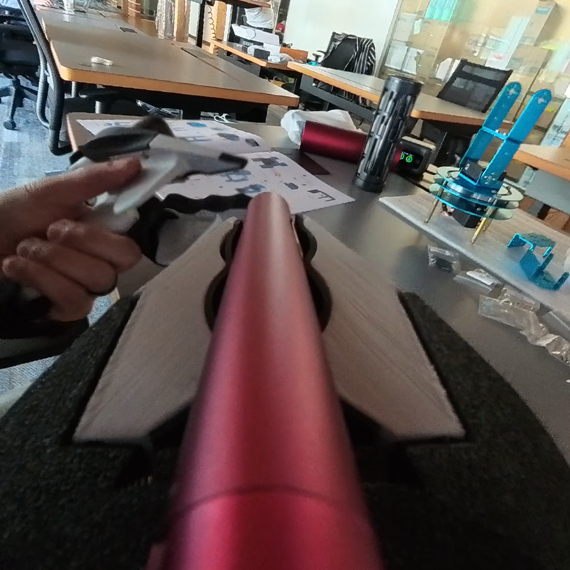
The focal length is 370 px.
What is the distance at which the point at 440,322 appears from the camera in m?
0.087

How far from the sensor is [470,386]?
7.4 centimetres

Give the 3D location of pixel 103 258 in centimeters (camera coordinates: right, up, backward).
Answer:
(-11.8, 1.9, -23.3)

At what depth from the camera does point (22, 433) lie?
64mm

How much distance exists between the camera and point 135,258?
0.243 m

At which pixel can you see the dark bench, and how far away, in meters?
(381, 212), 0.573 meters

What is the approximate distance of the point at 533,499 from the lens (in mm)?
58

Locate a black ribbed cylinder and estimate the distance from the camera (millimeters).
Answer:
[386,136], 587 millimeters

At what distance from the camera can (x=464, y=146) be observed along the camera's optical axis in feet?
7.712

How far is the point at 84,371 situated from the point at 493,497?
73 mm

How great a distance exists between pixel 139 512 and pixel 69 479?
1.5 centimetres

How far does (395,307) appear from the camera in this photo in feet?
0.299

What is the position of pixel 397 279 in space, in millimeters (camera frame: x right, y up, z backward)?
(125, 10, -425)

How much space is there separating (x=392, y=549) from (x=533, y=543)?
0.067ft

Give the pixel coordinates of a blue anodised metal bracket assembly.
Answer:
(486, 160)

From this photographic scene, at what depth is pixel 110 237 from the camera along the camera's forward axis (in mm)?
232

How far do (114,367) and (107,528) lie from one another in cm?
3.1
